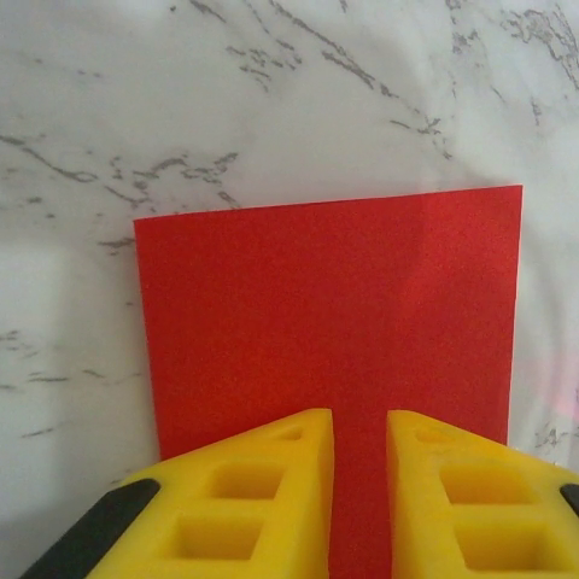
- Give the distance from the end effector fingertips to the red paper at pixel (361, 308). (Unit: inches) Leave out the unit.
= 1.0
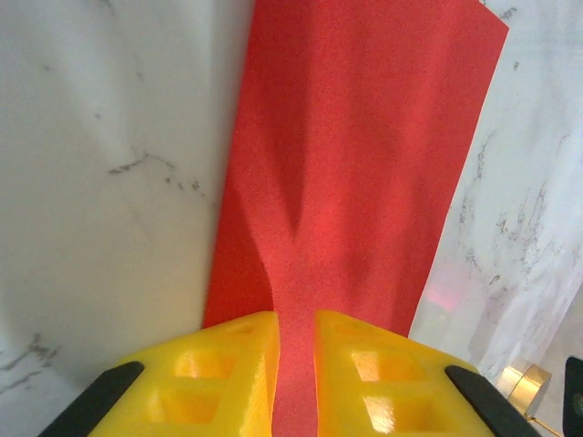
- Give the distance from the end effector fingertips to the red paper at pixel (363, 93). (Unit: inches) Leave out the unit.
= 2.4
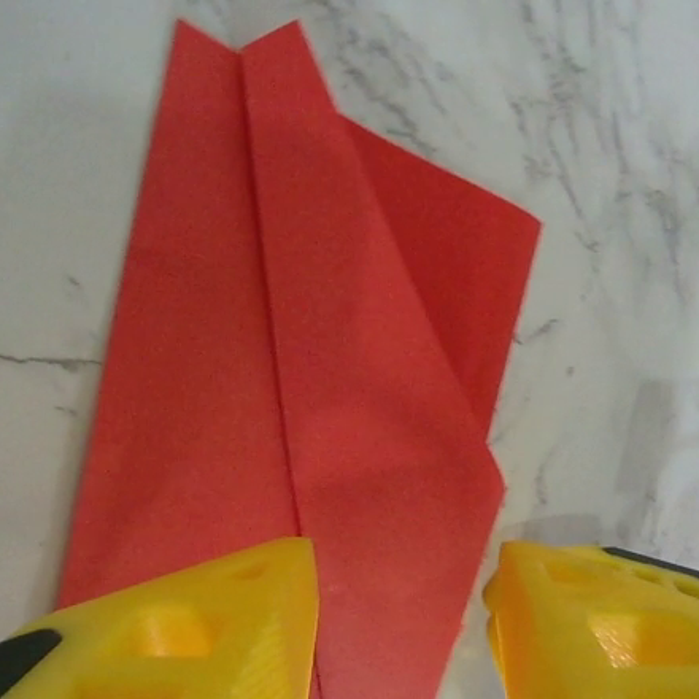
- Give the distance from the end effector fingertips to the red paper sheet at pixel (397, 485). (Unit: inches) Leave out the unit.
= 1.5
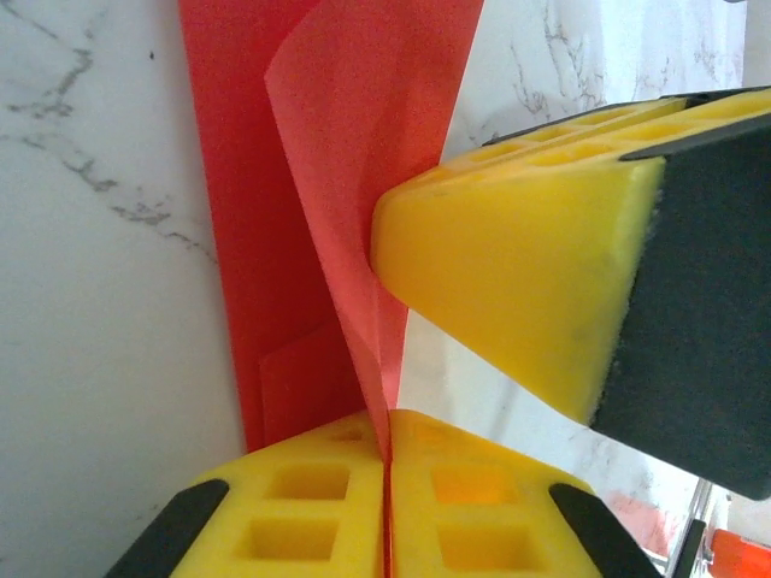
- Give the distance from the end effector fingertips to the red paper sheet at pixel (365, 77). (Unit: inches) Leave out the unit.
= 2.7
